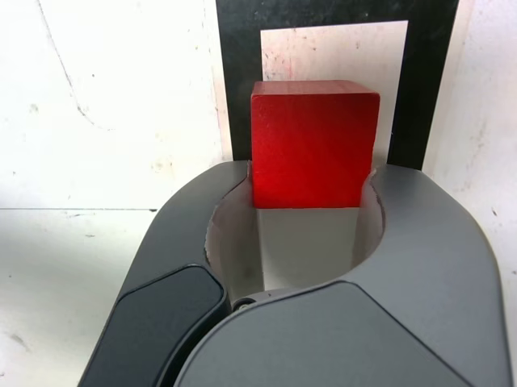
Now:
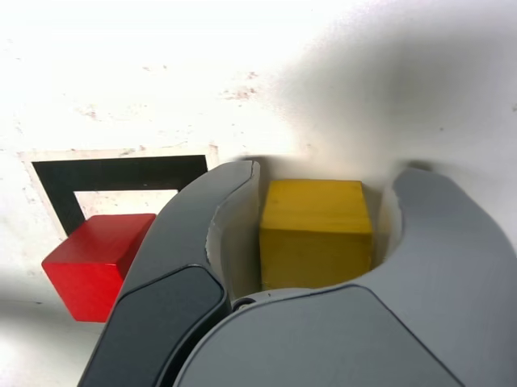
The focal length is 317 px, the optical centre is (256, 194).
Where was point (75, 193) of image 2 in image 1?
[262, 33]
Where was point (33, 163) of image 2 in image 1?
out of view
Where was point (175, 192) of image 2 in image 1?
[402, 25]
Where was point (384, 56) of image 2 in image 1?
out of view
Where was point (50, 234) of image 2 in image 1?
[204, 101]
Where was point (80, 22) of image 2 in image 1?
out of view
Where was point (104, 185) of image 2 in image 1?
[308, 19]
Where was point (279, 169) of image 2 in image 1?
out of view
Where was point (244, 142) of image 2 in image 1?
out of view
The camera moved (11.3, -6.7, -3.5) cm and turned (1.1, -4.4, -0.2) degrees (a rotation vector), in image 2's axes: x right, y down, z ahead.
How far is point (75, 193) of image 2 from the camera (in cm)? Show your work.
In image 1: (262, 33)
Lens distortion: small
Corrected for the turn = (262, 33) rotated by (-1.1, 4.4, 0.2) degrees = (287, 40)
Parallax in x = 287 - 75 = 212 px
Pixels from centre = 287 - 256 = 31 px
Depth = (focal length · move right - pixels from centre · move ahead) / parallax = (317 · 11.3 - 31 · (-3.5)) / 212 = (3582.1 - (-108.5)) / 212 = 3690.6 / 212 = 17.4 cm
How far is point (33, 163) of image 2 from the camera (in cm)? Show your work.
In image 1: out of view, so can't triangulate
Depth ≈ 16.7 cm
